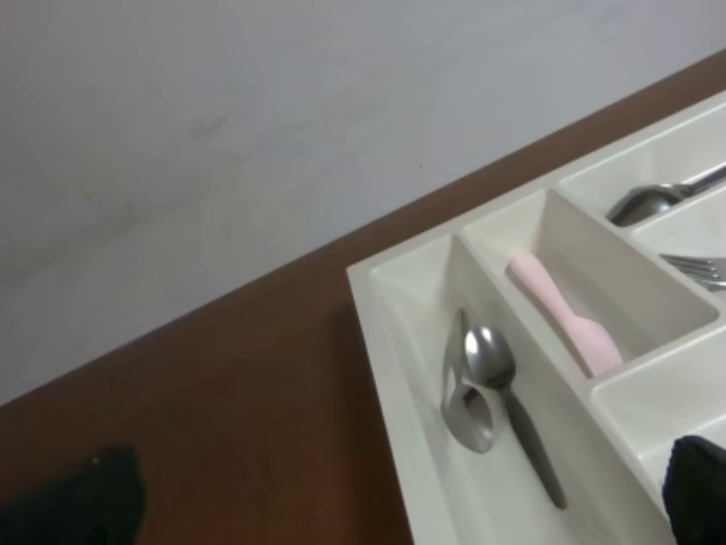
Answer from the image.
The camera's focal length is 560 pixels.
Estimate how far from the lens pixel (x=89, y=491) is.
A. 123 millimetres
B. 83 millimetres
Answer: B.
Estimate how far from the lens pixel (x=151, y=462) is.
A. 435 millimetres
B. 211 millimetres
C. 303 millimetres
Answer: A.
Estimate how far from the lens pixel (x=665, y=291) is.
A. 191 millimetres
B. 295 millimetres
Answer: B.
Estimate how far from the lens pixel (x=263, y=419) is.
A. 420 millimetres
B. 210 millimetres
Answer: A.
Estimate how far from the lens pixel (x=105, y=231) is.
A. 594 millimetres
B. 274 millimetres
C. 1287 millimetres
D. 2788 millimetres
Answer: A.
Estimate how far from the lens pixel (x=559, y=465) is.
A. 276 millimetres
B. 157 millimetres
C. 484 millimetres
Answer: A.
